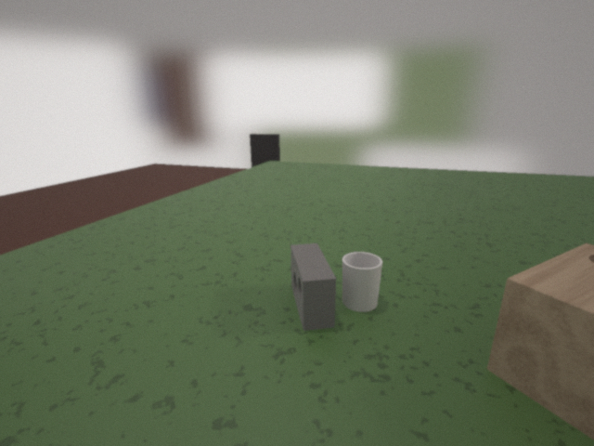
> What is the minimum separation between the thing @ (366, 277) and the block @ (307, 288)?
16 mm
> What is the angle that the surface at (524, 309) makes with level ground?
90°
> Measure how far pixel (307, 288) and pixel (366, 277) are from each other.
57 mm
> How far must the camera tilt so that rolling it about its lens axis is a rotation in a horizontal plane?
71°
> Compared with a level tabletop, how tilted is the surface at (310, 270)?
0°
